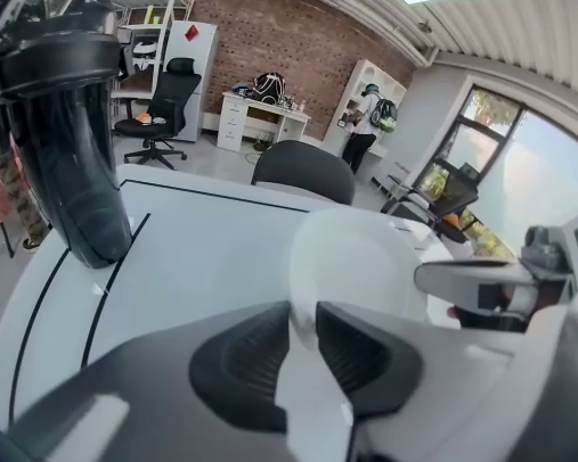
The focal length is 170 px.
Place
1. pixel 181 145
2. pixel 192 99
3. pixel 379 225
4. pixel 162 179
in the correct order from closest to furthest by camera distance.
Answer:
pixel 379 225
pixel 162 179
pixel 192 99
pixel 181 145

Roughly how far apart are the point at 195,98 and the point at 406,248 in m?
2.468

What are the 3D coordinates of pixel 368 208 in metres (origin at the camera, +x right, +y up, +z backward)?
(1.117, 0.303, -2.240)

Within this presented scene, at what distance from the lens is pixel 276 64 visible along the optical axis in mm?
1822

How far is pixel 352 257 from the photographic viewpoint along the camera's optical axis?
14.5 cm

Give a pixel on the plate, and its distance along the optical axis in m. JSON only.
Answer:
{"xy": [359, 262], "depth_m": 0.145}

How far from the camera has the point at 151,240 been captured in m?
0.170

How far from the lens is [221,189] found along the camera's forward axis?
0.272 metres

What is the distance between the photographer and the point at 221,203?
24.8 centimetres

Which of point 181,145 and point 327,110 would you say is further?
point 327,110

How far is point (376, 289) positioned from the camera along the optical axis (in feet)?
0.458

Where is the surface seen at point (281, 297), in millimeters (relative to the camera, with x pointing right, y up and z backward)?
(-9, -69, -173)

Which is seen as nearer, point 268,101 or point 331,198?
point 331,198

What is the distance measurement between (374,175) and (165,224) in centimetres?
350.0

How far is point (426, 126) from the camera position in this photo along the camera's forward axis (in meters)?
1.998

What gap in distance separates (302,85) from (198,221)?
2.934 meters

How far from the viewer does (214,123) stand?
2.283 metres

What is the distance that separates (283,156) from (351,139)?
2.101 m
